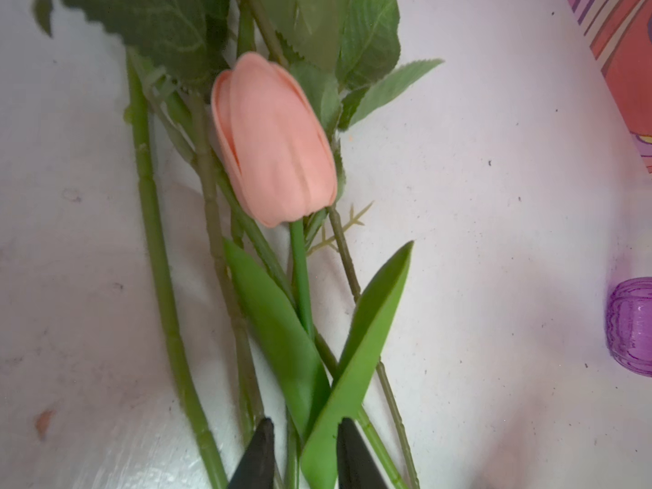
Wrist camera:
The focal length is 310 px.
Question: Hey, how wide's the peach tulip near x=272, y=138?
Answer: Close to 0.030 m.

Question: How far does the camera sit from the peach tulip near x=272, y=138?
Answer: The camera is 0.083 m from the peach tulip near x=272, y=138.

